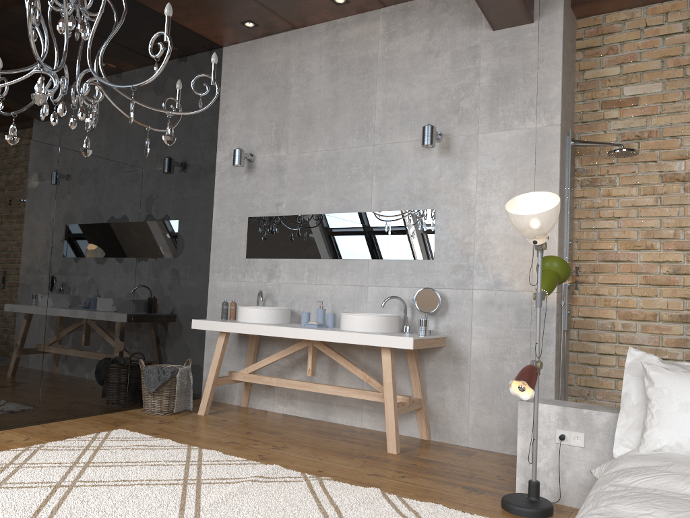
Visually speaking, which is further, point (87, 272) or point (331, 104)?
point (331, 104)

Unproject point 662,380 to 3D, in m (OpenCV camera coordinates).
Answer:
(1.37, 0.52, 2.58)

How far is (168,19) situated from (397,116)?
91.0 inches

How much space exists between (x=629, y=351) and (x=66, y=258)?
3785 millimetres

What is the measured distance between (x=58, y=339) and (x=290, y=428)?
5.98 ft

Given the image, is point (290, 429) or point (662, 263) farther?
point (290, 429)

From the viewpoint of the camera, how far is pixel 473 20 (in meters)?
4.43

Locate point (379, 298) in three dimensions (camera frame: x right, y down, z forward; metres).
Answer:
(0.27, 0.31, 4.66)

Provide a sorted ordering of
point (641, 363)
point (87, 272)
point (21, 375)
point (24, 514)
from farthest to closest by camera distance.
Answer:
1. point (87, 272)
2. point (21, 375)
3. point (641, 363)
4. point (24, 514)

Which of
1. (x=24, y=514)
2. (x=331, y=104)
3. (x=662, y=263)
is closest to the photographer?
(x=24, y=514)

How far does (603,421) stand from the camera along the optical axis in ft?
9.77

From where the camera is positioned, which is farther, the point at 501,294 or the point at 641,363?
the point at 501,294

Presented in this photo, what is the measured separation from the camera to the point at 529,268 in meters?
4.06

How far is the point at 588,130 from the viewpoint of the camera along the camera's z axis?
3322 millimetres

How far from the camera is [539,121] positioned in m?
3.47

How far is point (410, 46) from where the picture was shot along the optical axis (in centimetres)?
469

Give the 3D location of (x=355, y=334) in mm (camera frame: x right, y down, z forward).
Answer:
(71, 519, 4088)

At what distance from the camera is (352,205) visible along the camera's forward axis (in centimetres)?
486

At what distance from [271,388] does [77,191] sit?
7.28 ft

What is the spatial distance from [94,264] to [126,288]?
351 millimetres

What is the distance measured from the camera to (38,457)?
3.41 m

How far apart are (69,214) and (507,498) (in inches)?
140

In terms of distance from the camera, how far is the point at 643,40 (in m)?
3.21
